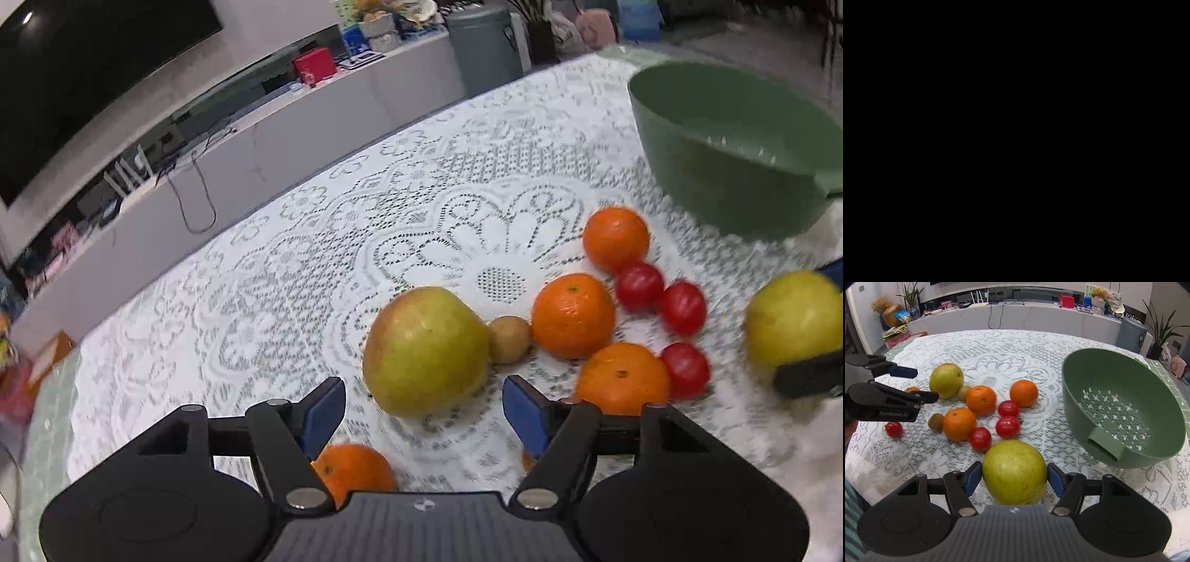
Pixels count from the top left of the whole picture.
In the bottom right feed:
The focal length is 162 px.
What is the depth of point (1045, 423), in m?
0.23
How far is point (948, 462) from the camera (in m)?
0.20
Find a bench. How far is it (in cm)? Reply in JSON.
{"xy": [1060, 346], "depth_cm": 38.5}
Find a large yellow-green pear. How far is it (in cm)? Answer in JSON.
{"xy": [1015, 472], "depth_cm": 12.0}
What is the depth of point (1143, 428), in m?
0.21
